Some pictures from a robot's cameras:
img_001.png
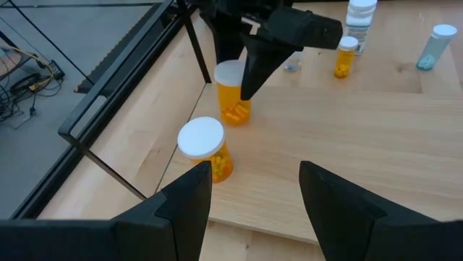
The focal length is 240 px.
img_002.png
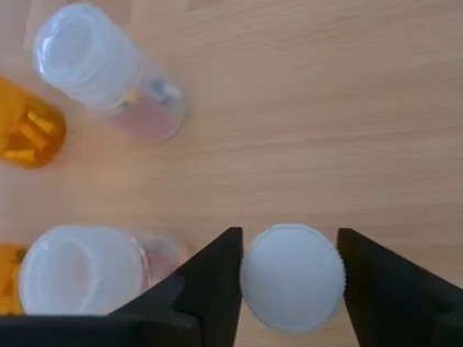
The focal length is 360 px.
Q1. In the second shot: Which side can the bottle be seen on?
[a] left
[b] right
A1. [a] left

